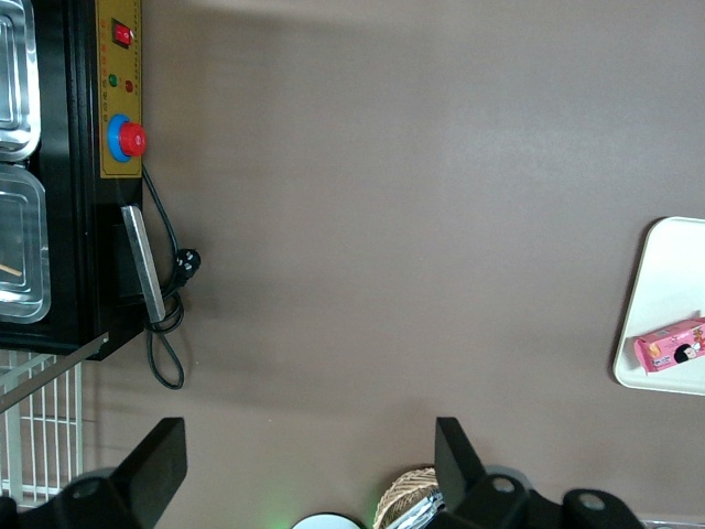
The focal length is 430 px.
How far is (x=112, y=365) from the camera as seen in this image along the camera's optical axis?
2.188ft

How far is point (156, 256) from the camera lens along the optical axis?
62.1 cm

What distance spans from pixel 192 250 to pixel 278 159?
0.590 feet

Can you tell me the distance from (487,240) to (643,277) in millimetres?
229

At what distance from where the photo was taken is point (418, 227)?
0.604 meters

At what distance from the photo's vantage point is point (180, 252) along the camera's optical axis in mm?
600

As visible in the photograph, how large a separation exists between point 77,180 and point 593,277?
67.0cm

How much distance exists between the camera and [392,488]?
654 mm

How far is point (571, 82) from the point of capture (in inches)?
22.02

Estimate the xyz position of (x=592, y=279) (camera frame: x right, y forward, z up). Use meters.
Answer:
(0.341, 0.613, -0.013)

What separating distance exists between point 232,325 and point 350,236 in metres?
0.225

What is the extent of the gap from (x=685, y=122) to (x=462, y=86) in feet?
0.992

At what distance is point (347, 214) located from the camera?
0.604 meters

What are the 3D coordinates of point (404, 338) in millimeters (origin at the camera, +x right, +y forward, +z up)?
(74, 640, -103)

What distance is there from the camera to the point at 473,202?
595mm

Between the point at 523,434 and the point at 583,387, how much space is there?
0.117 meters

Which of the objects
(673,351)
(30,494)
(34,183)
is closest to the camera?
(34,183)

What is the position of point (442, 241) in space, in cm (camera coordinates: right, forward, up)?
(12.3, 60.7, 4.0)

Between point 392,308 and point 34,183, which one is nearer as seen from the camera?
point 34,183

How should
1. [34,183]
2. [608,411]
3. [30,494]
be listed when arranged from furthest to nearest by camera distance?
1. [30,494]
2. [608,411]
3. [34,183]

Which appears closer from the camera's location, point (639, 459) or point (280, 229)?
point (280, 229)

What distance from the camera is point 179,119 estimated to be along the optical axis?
0.583 meters

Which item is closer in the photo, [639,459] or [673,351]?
[673,351]
